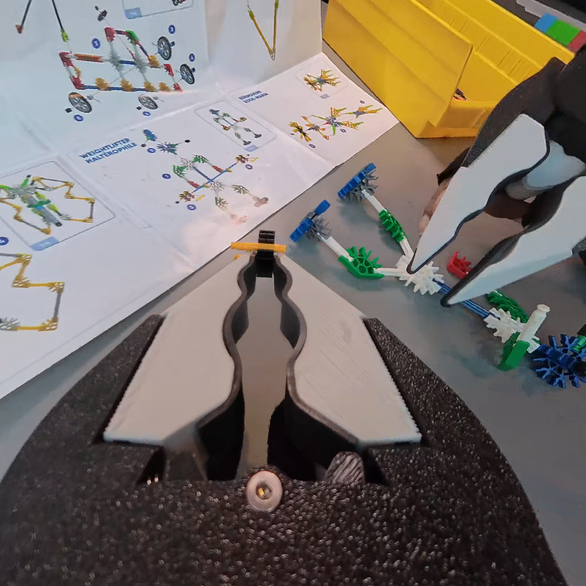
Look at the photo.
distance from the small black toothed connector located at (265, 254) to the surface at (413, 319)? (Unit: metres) 0.148 m
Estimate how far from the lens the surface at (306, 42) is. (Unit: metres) 0.401 m
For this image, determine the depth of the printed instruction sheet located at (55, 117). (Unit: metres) 0.236 m
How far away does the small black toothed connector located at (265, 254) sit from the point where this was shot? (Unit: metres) 0.143 m
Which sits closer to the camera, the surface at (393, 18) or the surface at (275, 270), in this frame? the surface at (275, 270)
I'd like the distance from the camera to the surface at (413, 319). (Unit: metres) 0.244 m
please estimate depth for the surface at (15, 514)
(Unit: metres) 0.049 m
